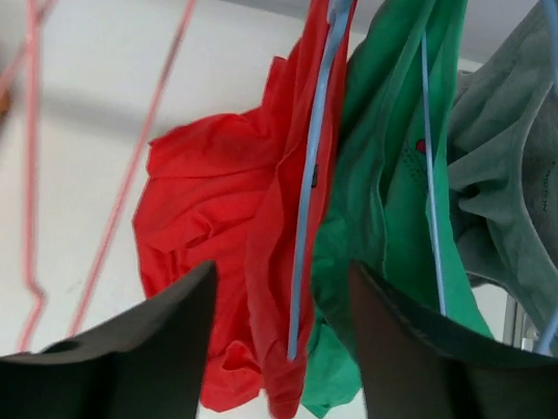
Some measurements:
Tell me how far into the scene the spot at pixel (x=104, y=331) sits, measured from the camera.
The camera is 8.4 centimeters from the spot at pixel (x=104, y=331).

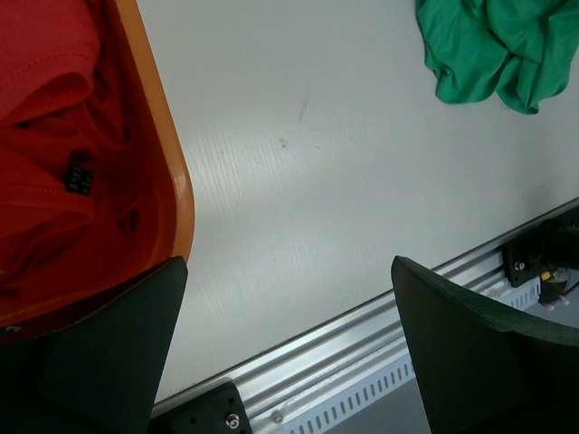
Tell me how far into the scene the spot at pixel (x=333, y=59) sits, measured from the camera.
The camera is 37.0 centimeters from the spot at pixel (x=333, y=59).

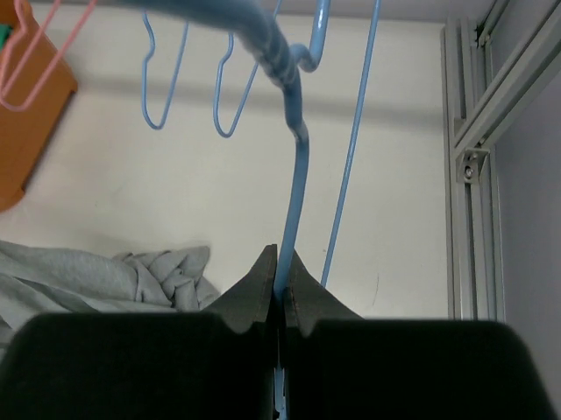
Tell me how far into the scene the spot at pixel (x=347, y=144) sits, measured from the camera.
The camera is 61.1 centimeters from the spot at pixel (x=347, y=144).

